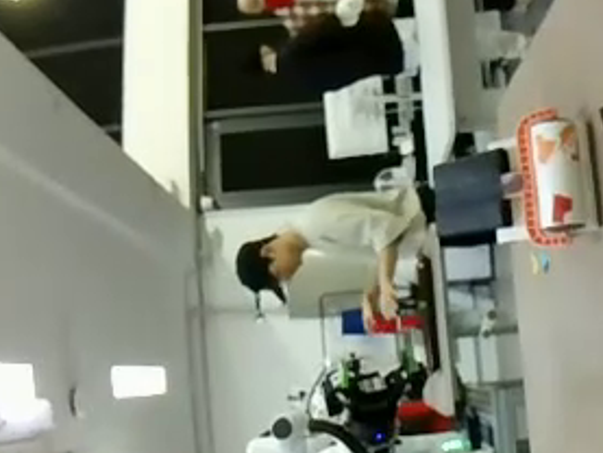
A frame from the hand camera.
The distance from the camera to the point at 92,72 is 18.8 ft.
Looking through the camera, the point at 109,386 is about 14.0 ft away.
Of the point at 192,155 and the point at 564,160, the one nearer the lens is the point at 564,160.
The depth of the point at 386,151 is 18.5 ft.
